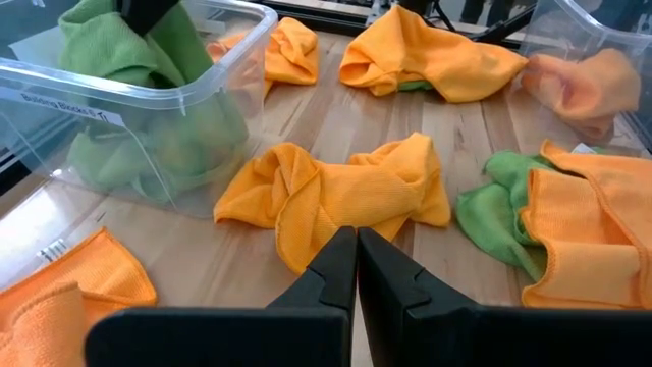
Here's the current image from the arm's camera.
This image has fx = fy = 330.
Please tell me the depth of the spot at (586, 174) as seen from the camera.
332 mm.
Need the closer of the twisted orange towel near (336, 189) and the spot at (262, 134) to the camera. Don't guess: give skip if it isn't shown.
The twisted orange towel near (336, 189).
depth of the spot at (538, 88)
522 mm.
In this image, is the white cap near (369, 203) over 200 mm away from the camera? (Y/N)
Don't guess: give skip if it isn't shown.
skip
